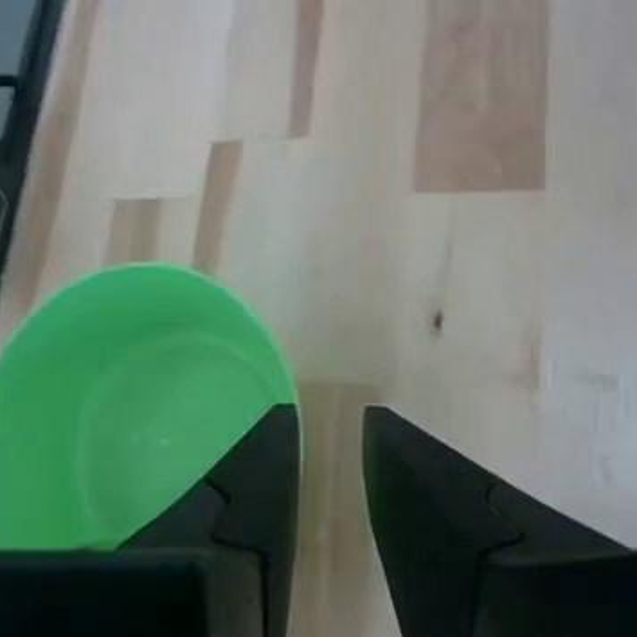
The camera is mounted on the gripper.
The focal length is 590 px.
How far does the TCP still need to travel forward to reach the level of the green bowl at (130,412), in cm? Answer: 11.2 cm
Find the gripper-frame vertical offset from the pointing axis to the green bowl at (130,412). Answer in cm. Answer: down: 5.8 cm
